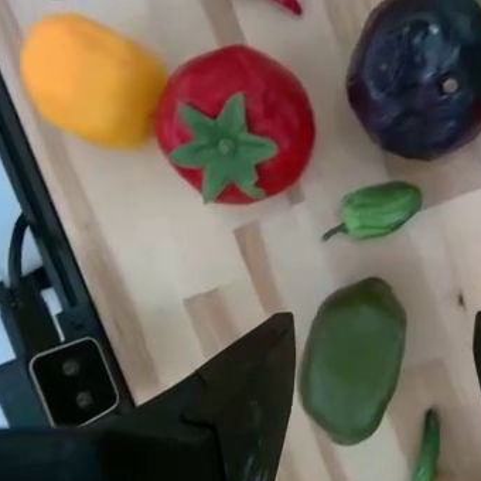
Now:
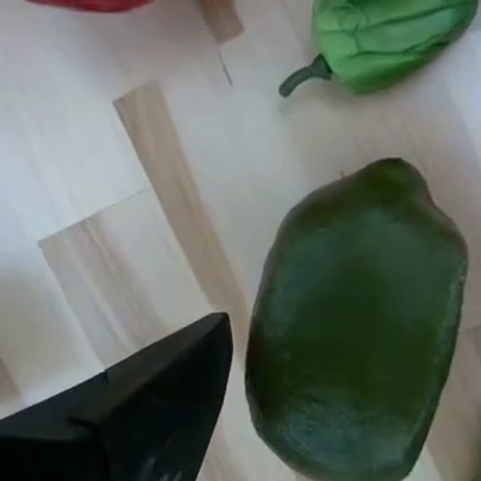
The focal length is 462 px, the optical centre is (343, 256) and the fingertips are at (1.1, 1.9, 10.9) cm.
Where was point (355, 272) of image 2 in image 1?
[354, 336]
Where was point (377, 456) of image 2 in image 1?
[358, 418]
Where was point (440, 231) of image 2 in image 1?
[396, 318]
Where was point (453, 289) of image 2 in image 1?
[397, 346]
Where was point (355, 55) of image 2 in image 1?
[359, 227]
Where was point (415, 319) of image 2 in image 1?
[380, 360]
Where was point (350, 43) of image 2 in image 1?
[357, 221]
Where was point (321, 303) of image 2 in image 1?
[337, 349]
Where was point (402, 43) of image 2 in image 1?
[382, 222]
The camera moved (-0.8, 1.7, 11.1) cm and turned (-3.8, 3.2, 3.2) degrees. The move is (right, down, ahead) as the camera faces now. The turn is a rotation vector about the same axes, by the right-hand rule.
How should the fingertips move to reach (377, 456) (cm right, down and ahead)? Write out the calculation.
In image 1: (358, 418)
Lens distortion: small
With the camera's turn undone = (358, 418) rotated by (3.8, -3.2, -3.2) degrees = (340, 384)
Parallax in y = 384 - 456 = -72 px
Pixels from centre = 384 - 256 = 128 px
Depth = (focal length × move down - pixels from centre × move ahead) / parallax = (462 × 1.7 - 128 × 11.1) / (-72) = (785.4 - 1420.8) / (-72) = -635.4 / (-72) = 8.8 cm
Right of the camera = (x - centre x) × depth / focal length = (377 - 343) × 8.8 / 462 = 0.6 cm
Down from the camera = (y - centre y) × depth / focal length = (456 - 256) × 8.8 / 462 = 3.8 cm
Offset = (right, down, depth) - fingertips = (0.6, 3.8, 8.8) - (1.1, 1.9, 10.9) = (-0.5, 1.9, -2.1) cm
Between the fingers? maybe
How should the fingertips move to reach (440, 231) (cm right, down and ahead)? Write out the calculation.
In image 1: (396, 318)
Lens distortion: small
With the camera's turn undone = (396, 318) rotated by (3.8, -3.2, -3.2) degrees = (372, 285)
Parallax in x = 372 - 440 = -68 px
Pixels from centre = 372 - 343 = 29 px
Depth = (focal length × move right - pixels from centre × move ahead) / parallax = (462 × (-0.8) - 29 × 11.1) / (-68) = (-369.6 - 321.9) / (-68) = -691.5 / (-68) = 10.2 cm
Right of the camera = (x - centre x) × depth / focal length = (440 - 343) × 10.2 / 462 = 2.1 cm
Down from the camera = (y - centre y) × depth / focal length = (231 - 256) × 10.2 / 462 = -0.6 cm
Offset = (right, down, depth) - fingertips = (2.1, -0.6, 10.2) - (1.1, 1.9, 10.9) = (1.0, -2.5, -0.7) cm
Between the fingers? no
